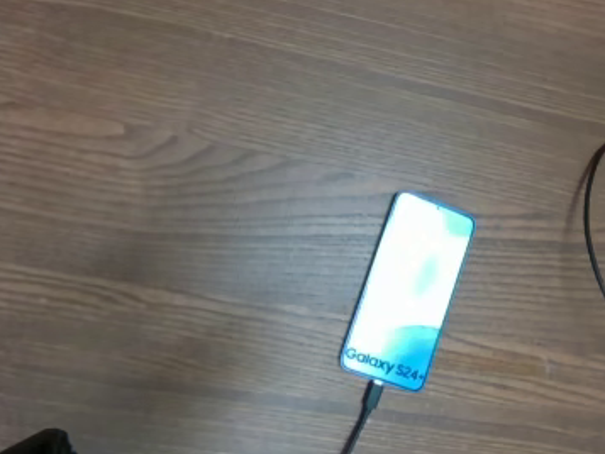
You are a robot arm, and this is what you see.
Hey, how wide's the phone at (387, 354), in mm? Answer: 73 mm.
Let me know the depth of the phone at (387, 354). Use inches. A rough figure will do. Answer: 18 in.
